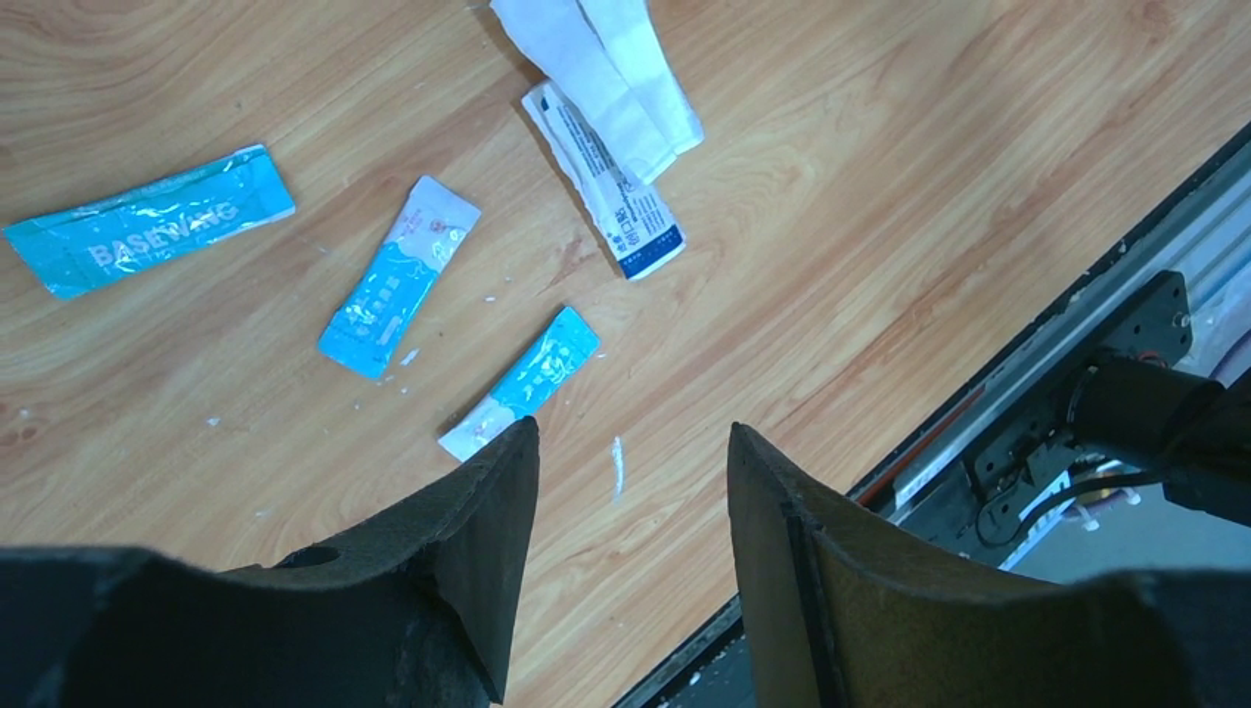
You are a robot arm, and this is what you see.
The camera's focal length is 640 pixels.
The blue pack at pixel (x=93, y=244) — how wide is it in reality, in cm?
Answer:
It measures about 2.3 centimetres.
